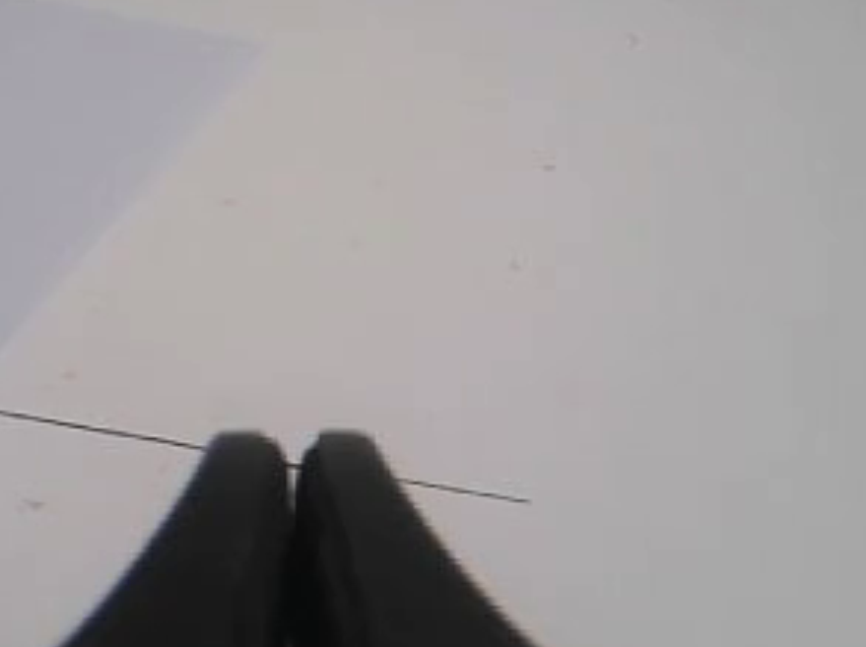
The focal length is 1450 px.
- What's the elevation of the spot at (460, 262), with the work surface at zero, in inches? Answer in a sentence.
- Its height is 0.0in.
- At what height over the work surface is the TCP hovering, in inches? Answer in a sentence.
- The tips are 6.7in up.
